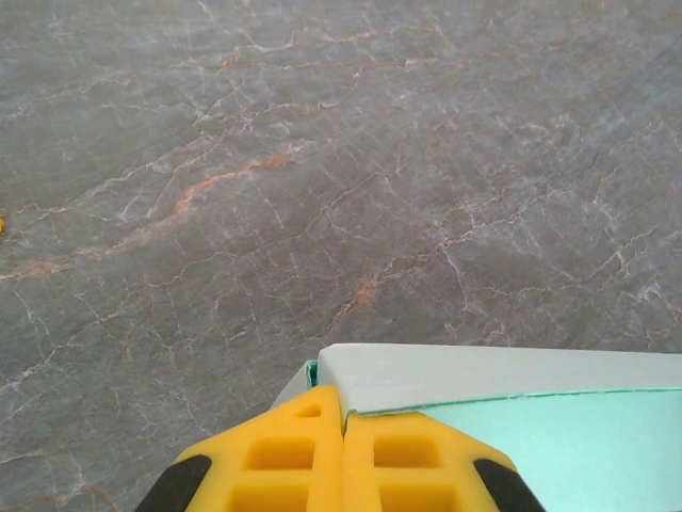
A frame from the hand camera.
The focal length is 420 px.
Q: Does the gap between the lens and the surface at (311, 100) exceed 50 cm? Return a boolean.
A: false
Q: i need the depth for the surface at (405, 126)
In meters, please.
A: 0.305 m
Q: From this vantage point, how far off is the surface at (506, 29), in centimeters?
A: 40.1 cm
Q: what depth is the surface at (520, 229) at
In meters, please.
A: 0.286 m
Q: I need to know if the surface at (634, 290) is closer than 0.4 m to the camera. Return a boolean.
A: true
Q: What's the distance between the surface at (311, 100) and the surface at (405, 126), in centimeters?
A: 7.0 cm
